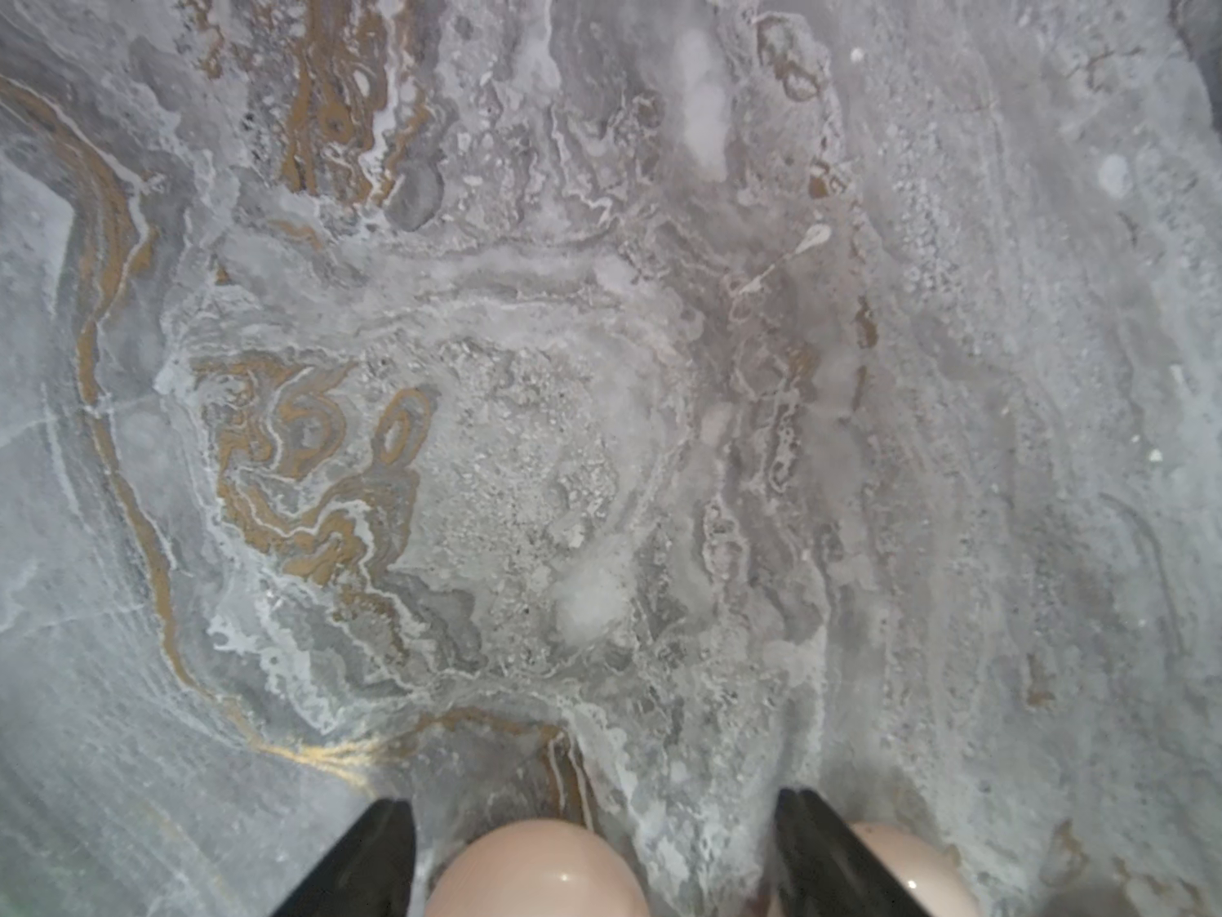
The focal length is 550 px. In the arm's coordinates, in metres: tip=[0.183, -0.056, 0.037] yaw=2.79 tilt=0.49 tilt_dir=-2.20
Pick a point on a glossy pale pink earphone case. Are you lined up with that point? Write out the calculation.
Glossy pale pink earphone case: pixel (538, 901)
Going straight down, the gripper lands at: (575, 738)
Gap right in the picture ≈ -0.009 m
Gap up in the picture ≈ -0.025 m
Picture right, in the arm's axes = (cos(yaw), sin(yaw)) = (cos(2.79), sin(2.79)) = (-0.939, 0.344)
Picture up, in the arm's axes = (-sin(yaw), cos(yaw)) = (-0.344, -0.939)
Move = gap right · picture right + gap up · picture up = -0.009 · (-0.939, 0.344) + (-0.025) · (-0.344, -0.939) = (0.017, 0.020) m
Goal = tip + move = (0.183, -0.056) + (0.017, 0.020) = (0.200, -0.036) m
Distance to move = √(0.017² + 0.020²) = 0.026 m
Lined up (within 0.02 m)? 0.026 ≥ 0.02, so no
